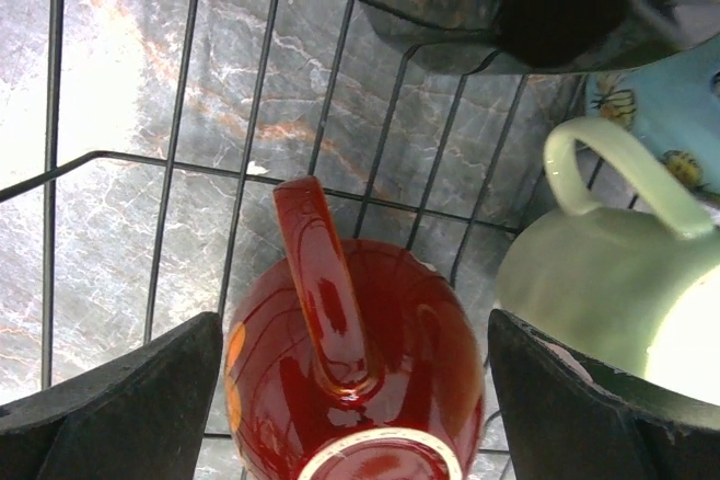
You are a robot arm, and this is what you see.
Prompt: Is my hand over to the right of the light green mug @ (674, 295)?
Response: nope

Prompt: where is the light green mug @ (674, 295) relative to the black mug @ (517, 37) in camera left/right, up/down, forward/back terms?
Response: right: 59 millimeters, down: 60 millimeters, forward: 35 millimeters

